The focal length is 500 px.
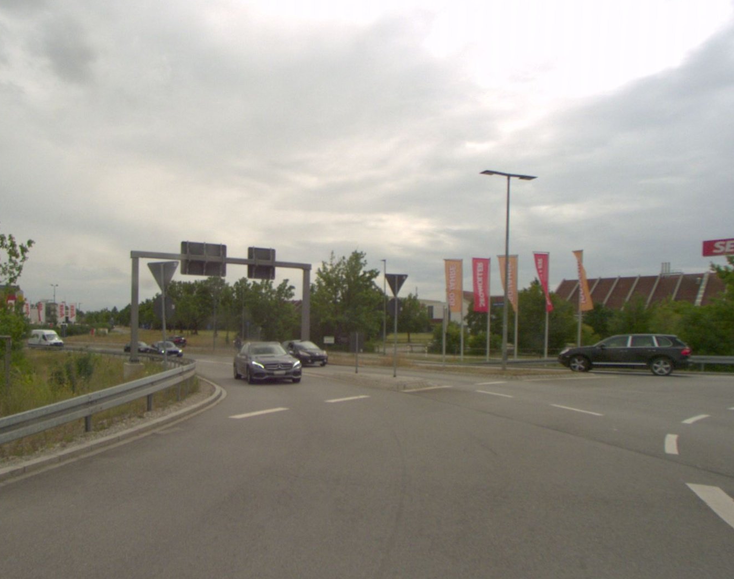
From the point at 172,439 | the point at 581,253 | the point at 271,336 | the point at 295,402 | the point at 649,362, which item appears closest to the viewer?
the point at 172,439

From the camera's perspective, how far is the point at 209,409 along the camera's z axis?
10.3 metres

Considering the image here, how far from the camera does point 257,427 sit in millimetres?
8302

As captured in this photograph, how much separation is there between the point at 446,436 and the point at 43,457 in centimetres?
588

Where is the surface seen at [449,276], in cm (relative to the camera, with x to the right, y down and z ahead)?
(573, -86, 4068)

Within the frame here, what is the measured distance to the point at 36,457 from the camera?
5.60 metres

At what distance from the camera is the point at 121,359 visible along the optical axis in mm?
38085

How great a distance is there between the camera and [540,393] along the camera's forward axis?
48.2 feet

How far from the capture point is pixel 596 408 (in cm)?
1206

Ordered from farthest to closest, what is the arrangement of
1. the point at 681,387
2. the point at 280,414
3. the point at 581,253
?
the point at 581,253, the point at 681,387, the point at 280,414

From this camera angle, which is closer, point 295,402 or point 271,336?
point 295,402

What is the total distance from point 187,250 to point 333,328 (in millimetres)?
23886

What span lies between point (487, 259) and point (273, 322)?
30.2 metres

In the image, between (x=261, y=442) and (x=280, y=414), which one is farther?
(x=280, y=414)

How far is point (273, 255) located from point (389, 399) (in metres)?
23.1

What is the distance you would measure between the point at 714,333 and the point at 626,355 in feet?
45.1

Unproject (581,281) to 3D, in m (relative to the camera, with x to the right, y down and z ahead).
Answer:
(13.36, -0.37, 36.04)

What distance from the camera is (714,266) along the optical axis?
34.3m

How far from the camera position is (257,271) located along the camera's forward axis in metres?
33.1

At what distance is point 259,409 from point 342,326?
4173 centimetres

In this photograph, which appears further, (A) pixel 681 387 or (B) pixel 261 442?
(A) pixel 681 387

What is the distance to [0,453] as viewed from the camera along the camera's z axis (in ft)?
16.1

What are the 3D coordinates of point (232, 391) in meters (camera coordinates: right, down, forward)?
(-4.23, 3.11, 14.70)
